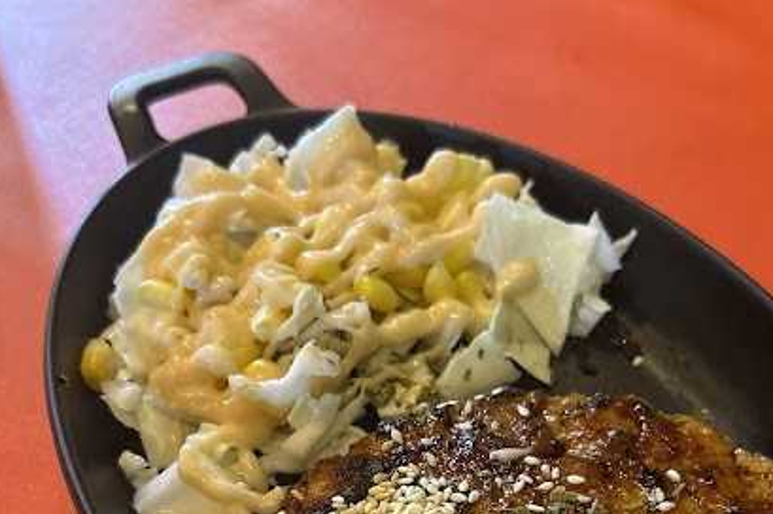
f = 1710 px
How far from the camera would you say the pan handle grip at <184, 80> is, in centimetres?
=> ~46.4 centimetres
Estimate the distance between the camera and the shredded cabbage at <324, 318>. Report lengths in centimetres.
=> ~42.0 centimetres
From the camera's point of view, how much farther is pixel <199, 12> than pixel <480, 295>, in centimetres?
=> ~12.8 centimetres
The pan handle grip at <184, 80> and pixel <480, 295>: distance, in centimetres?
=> ~10.3 centimetres
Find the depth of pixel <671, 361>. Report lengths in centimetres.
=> ~43.0 centimetres
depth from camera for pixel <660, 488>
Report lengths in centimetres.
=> ~37.9 centimetres
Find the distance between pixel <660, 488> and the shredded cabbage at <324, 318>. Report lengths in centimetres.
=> ~9.6 centimetres
